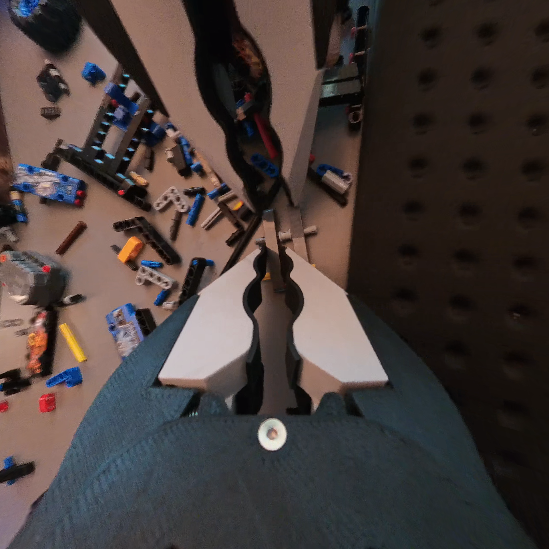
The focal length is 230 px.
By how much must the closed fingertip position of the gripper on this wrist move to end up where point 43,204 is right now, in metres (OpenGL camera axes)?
(-0.219, 0.051, -0.067)

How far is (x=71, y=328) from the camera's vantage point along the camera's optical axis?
0.664ft

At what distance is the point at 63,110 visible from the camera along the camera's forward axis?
216mm

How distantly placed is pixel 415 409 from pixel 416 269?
0.073 meters

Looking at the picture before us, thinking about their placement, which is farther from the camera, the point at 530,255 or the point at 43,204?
the point at 43,204

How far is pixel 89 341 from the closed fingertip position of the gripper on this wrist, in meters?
0.180

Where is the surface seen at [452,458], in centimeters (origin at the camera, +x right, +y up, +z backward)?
(3.8, -3.9, -4.9)

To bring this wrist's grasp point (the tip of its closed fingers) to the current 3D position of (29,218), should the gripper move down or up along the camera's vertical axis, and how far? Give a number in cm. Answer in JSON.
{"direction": "up", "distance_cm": 3.9}

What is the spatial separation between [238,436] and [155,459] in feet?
0.054

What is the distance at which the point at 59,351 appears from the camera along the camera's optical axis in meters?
0.206

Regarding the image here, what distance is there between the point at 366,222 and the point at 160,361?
0.370 feet

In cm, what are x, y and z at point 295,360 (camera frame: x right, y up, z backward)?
(0.6, -2.6, -7.0)

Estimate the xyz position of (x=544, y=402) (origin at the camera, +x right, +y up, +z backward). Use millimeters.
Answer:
(115, -54, -98)

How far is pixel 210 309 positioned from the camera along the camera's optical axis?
0.087 meters

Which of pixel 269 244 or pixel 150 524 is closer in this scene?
pixel 150 524

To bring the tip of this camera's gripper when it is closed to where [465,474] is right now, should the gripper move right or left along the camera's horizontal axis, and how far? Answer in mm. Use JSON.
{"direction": "right", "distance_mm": 39}

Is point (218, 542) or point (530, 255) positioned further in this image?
point (530, 255)

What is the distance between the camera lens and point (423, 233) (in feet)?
0.365

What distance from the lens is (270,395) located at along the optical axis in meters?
0.151

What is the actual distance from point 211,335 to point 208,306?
0.015m

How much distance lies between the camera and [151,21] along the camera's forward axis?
80mm

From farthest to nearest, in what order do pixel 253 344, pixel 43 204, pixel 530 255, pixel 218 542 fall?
pixel 43 204, pixel 530 255, pixel 253 344, pixel 218 542

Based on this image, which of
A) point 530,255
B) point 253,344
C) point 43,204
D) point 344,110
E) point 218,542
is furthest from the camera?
point 43,204

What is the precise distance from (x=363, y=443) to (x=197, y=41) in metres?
0.133

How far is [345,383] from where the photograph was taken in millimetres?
63

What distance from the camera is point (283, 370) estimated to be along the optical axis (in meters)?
0.149

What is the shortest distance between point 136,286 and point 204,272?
62 millimetres
